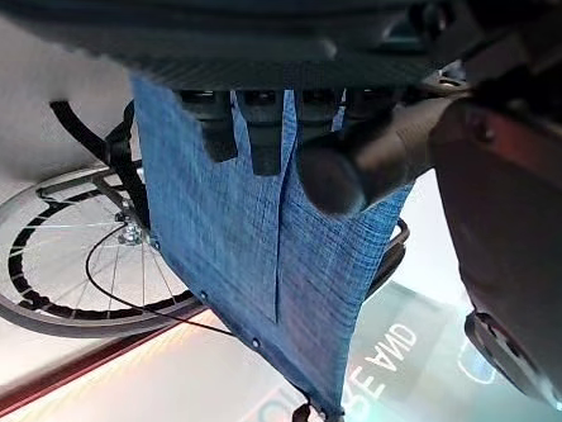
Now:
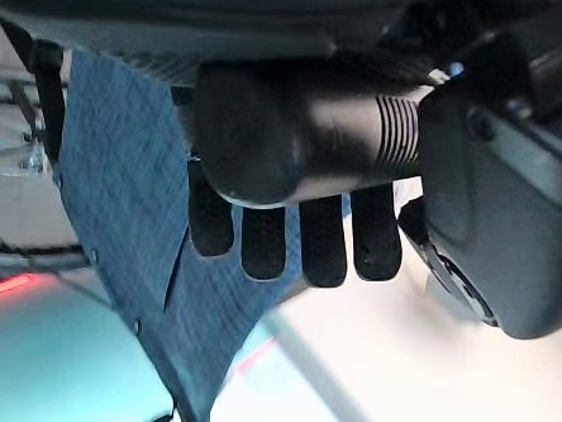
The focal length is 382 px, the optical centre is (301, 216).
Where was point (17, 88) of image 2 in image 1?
[98, 179]
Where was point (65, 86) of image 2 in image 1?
[139, 166]
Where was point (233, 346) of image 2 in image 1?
[346, 329]
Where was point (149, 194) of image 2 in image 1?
[239, 230]
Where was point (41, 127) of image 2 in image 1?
[128, 206]
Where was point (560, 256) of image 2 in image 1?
on the gripper
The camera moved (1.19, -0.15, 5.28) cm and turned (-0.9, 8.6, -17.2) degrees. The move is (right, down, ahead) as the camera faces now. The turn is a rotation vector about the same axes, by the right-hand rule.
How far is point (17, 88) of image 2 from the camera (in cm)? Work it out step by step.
Match in image 1: (98, 179)
Lens distortion: small
Without the rotation = (98, 179) rotated by (0.9, -8.6, 17.2) degrees = (42, 96)
Disparity in x = 42 − 17 = 25 px
Pixels from centre = 42 − 301 = -259 px
Depth = (focal length × move right − pixels from centre × move ahead) ÷ disparity = (382 × 1.19 − (-259) × 5.28) ÷ 25 = (454.58 − (-1367.52)) ÷ 25 = 1822.1 ÷ 25 = 72.9 cm
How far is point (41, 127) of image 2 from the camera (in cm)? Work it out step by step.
Match in image 1: (128, 206)
Lens distortion: small
Without the rotation = (128, 206) rotated by (0.9, -8.6, 17.2) degrees = (67, 135)
Disparity in x = 67 − 41 = 26 px
Pixels from centre = 67 − 301 = -234 px
Depth = (focal length × move right − pixels from centre × move ahead) ÷ disparity = (382 × 1.19 − (-234) × 5.28) ÷ 26 = (454.58 − (-1235.52)) ÷ 26 = 1690.1 ÷ 26 = 65.0 cm
